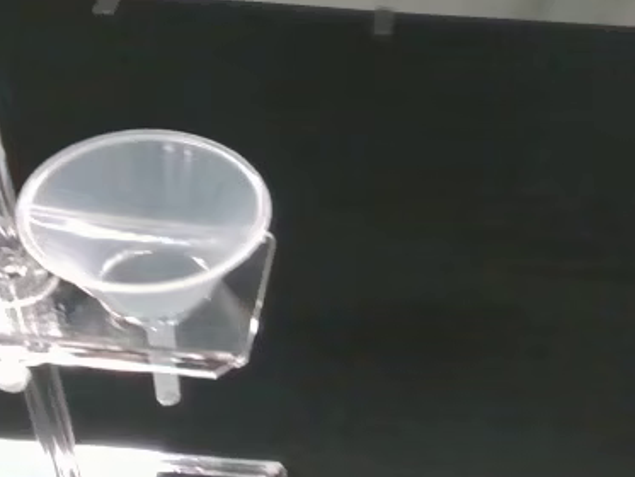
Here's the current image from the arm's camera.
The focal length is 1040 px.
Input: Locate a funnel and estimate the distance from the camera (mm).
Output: (148,222), 418 mm
